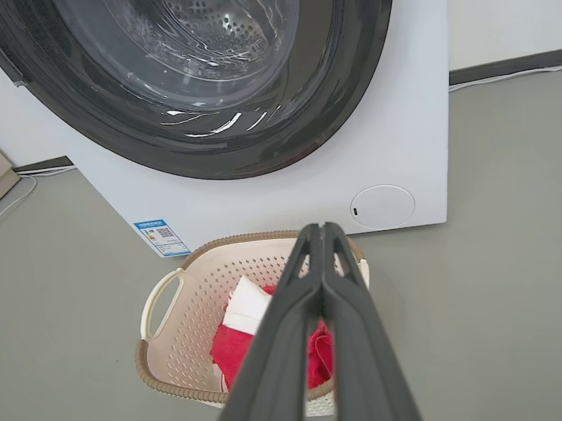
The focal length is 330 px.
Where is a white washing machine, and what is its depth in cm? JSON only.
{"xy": [230, 53], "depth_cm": 46.4}
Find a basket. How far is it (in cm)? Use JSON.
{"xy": [172, 352], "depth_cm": 47.5}
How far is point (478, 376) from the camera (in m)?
0.45
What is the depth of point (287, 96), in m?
0.45
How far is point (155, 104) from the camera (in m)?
0.48
